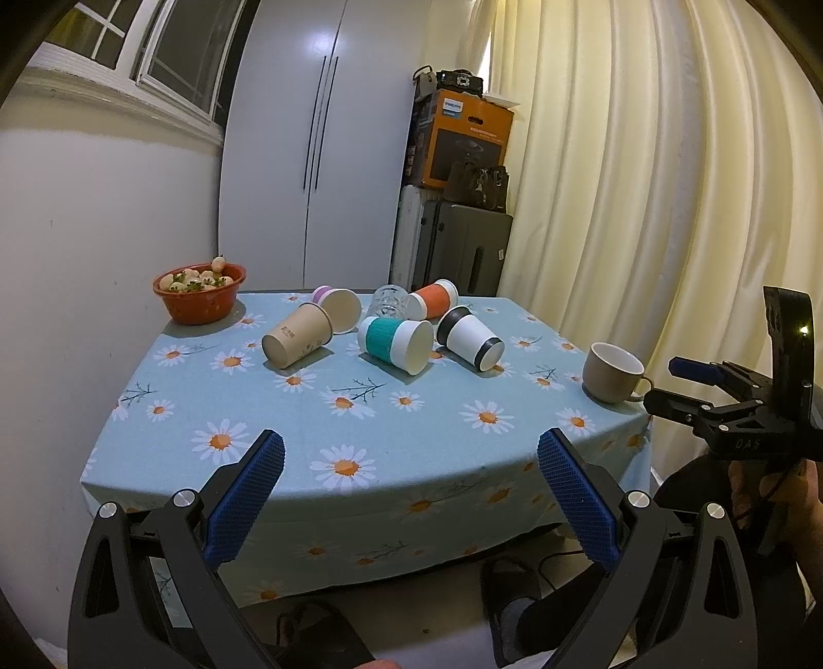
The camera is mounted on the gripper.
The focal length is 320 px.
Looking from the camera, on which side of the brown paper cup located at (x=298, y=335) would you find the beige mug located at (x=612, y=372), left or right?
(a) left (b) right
(b)
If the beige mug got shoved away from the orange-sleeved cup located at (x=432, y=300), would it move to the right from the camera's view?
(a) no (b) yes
(b)
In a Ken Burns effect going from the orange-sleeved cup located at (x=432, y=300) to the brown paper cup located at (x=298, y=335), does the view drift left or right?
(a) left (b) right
(a)
